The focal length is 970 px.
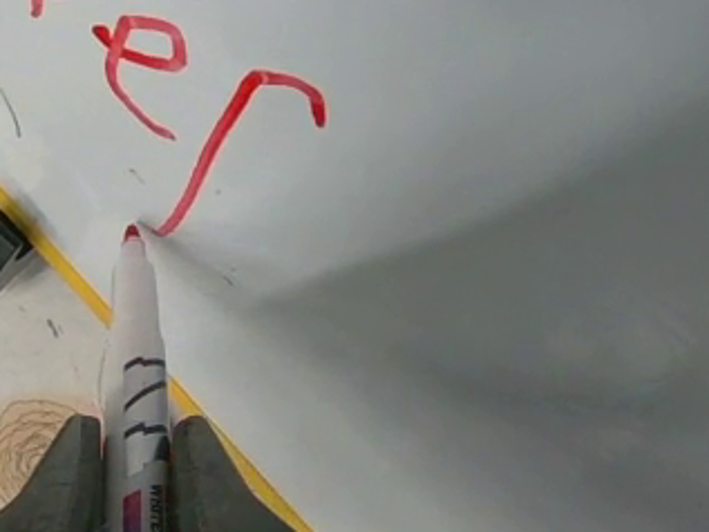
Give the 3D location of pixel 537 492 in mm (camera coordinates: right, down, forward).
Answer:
(28, 37, 162)

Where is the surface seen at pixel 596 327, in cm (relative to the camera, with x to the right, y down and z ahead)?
(3.1, 0.8, 13.6)

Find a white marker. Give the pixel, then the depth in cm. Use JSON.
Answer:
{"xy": [135, 421], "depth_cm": 13.3}

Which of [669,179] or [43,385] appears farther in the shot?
[43,385]

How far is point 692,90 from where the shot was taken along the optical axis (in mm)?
112

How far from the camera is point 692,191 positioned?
11.8cm

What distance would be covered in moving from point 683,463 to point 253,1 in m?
0.09

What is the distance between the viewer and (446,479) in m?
0.18

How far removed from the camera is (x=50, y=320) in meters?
0.25

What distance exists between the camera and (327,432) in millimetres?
191

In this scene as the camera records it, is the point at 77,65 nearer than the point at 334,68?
No

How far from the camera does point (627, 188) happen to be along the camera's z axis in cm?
12.3

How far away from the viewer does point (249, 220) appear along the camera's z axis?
170 millimetres

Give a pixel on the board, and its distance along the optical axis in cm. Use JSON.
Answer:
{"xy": [640, 41], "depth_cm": 11.2}

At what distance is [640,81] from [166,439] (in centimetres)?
7.3

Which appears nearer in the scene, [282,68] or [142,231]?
[282,68]

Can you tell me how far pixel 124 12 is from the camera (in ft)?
0.52

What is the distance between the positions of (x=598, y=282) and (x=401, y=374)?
44mm
